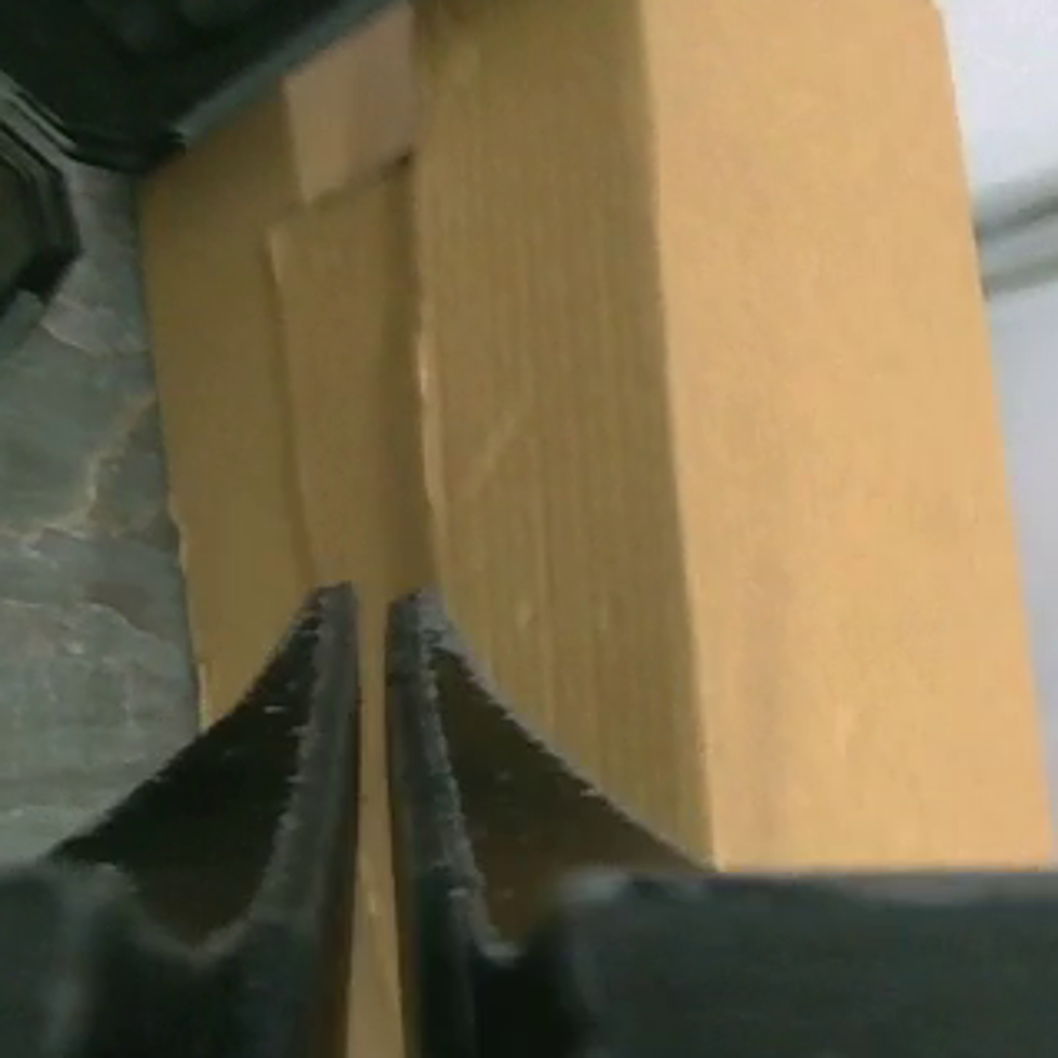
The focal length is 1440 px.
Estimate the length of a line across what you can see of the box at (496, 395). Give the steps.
Actual span ≈ 17.5 cm
Endpoints: (168, 440), (983, 330)
Span in pixels = sqrt((983 - 168)^2 + (440 - 330)^2) = 822 px
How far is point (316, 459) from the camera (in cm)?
29.2
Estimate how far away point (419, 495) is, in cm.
27.0
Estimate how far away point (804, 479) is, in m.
0.238
